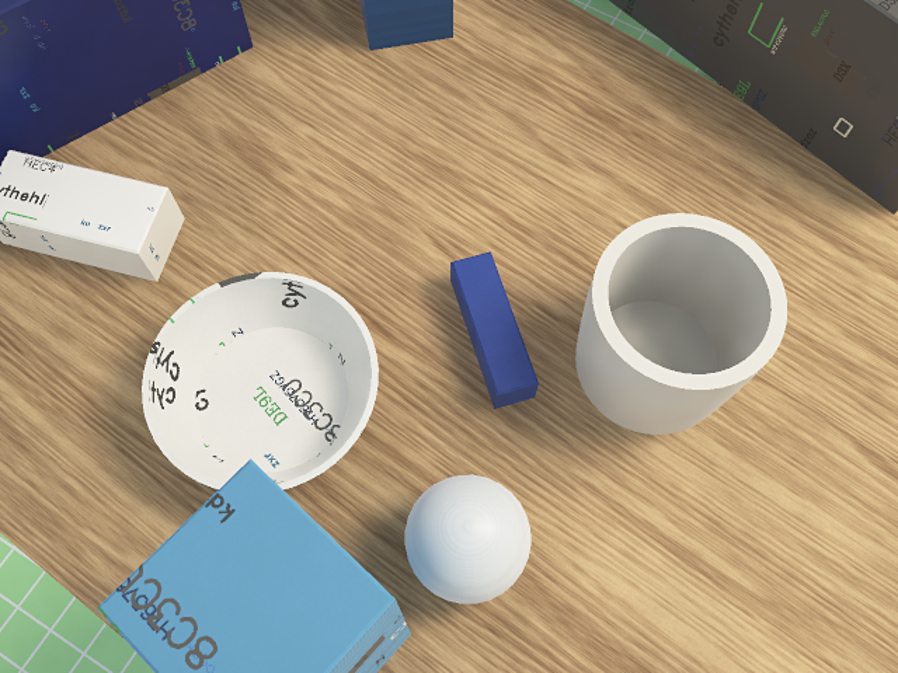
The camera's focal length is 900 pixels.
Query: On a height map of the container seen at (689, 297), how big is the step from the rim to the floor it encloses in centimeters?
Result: Approximately 5.2cm
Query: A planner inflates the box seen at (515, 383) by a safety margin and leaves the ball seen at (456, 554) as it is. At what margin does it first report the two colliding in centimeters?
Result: Approximately 3.0cm
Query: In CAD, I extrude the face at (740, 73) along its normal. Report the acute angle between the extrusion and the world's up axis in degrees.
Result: Approximately 90°
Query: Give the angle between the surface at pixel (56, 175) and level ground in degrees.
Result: Approximately 0°
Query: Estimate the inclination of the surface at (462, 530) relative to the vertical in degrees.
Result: Approximately 82°
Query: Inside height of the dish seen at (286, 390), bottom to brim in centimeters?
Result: Approximately 2.1cm
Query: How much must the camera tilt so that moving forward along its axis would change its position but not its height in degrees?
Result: Approximately 68°
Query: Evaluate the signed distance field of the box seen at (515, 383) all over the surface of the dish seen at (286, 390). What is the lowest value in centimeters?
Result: Approximately 3.7cm
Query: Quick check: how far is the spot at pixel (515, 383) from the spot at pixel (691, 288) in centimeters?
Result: Approximately 7.2cm
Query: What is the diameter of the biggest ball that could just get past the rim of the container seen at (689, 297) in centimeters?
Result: Approximately 5.0cm
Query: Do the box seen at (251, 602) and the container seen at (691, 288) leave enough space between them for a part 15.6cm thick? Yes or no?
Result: No
